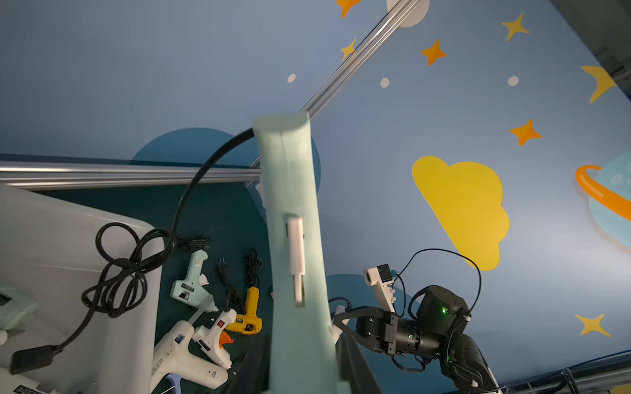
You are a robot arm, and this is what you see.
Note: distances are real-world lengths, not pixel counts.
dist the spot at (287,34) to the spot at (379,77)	32.5 cm
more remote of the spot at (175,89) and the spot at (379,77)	the spot at (379,77)
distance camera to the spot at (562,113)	54.4 cm
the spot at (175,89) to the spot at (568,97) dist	84.7 cm
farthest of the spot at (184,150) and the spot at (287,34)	the spot at (184,150)
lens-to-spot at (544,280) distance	58.3 cm
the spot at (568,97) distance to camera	53.8 cm
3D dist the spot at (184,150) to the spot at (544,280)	98.5 cm
